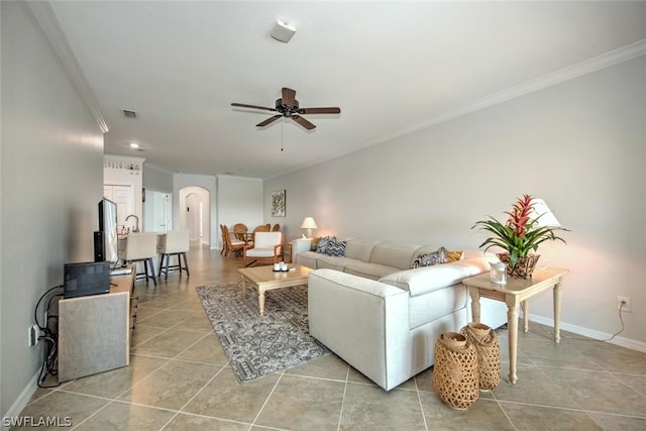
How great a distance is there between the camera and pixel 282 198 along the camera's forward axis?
8.16 m

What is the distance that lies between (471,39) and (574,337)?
289cm

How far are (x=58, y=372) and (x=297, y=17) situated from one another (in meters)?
3.06

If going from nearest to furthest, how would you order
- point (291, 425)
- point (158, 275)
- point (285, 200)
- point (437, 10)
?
point (291, 425)
point (437, 10)
point (158, 275)
point (285, 200)

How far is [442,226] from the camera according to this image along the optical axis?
3.68 m

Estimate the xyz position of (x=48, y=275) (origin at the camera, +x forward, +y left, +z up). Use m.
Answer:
(1.98, 2.11, -0.46)

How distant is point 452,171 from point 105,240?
4.07 meters

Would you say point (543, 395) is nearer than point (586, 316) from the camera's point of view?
Yes

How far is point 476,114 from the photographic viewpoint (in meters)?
3.30

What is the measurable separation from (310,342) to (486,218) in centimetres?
256

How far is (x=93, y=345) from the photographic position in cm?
189

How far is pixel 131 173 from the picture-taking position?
5859 millimetres

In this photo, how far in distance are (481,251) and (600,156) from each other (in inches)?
55.0

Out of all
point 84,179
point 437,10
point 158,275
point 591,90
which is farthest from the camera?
point 158,275

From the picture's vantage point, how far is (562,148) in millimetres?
2617

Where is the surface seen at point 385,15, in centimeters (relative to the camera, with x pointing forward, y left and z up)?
(184, -44, 143)

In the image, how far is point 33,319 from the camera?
1742mm

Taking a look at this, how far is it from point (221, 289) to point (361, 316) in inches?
119

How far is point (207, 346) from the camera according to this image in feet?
7.64

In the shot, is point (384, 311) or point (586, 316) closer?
point (384, 311)

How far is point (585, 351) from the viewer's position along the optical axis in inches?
86.9

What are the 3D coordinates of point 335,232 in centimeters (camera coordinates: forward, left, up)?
(592, -29, -39)
